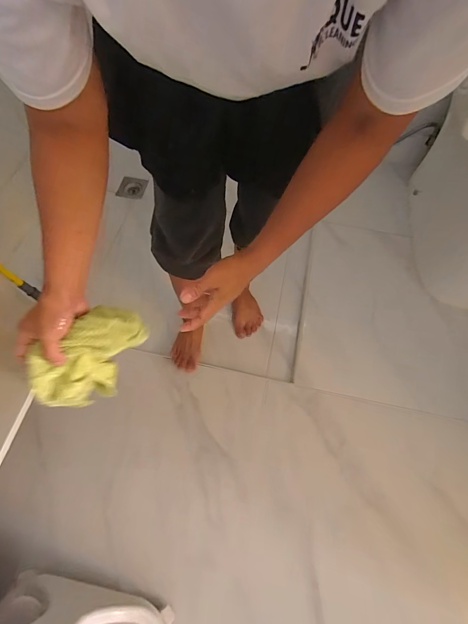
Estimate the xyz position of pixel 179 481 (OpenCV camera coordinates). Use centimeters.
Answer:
(-13.0, 40.7, 74.7)

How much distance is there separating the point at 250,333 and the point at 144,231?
0.534 meters

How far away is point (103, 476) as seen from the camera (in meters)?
0.749

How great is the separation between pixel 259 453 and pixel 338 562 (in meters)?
0.262

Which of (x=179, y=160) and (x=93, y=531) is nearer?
(x=179, y=160)

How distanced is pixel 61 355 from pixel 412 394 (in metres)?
0.861

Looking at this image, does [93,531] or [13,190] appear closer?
[93,531]

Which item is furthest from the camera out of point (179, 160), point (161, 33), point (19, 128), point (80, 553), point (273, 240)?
point (19, 128)

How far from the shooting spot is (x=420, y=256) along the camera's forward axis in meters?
1.016

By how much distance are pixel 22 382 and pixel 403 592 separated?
87.9 centimetres

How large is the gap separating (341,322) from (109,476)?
855mm

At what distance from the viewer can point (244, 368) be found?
883 millimetres

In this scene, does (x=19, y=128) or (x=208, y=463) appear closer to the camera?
(x=208, y=463)

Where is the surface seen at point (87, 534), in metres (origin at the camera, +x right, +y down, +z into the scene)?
(-0.324, 0.493, 0.690)

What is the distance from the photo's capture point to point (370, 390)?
3.116 feet

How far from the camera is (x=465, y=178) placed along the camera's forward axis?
3.157 ft

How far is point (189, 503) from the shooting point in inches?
28.61

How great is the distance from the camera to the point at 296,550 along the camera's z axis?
26.80 inches

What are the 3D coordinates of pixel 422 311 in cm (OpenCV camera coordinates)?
(57.3, -0.1, 95.2)

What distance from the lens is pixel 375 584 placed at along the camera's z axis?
0.618 meters

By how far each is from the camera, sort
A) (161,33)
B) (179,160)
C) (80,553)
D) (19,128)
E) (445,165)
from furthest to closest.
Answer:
(445,165), (19,128), (80,553), (179,160), (161,33)

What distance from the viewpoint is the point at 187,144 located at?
509 millimetres

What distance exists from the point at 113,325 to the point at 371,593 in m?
0.716
